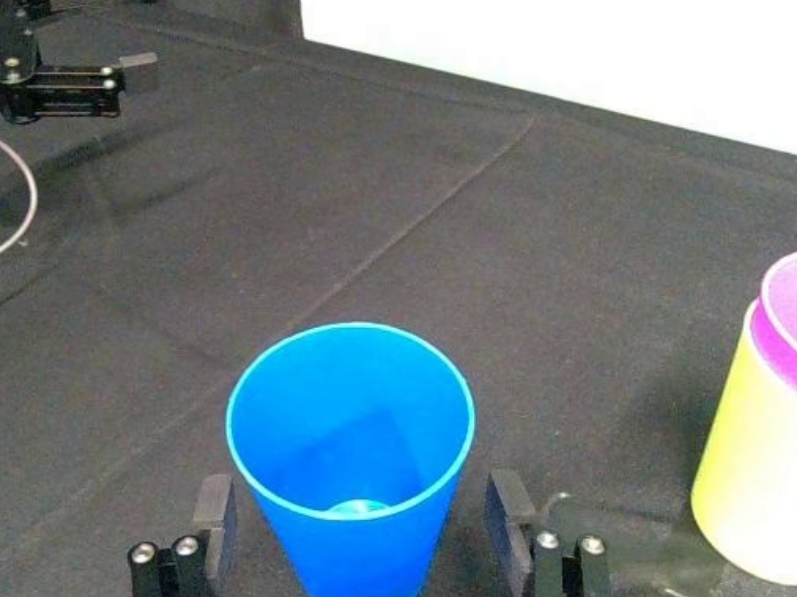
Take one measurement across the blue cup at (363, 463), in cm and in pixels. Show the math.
Real size ≈ 6.2 cm
Edges: (266, 518), (472, 404)
Size in pixels = √((472 − 266)² + (518 − 404)²) = 235 px
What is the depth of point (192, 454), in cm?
25.4
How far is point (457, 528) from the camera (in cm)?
22.1
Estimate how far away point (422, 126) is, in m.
0.456
